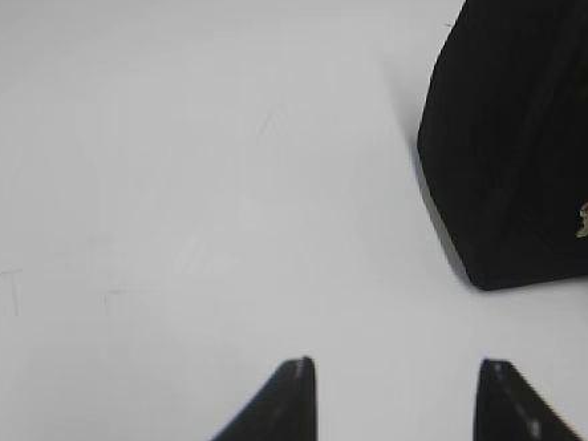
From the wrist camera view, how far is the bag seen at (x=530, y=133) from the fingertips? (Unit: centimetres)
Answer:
16.9 centimeters.
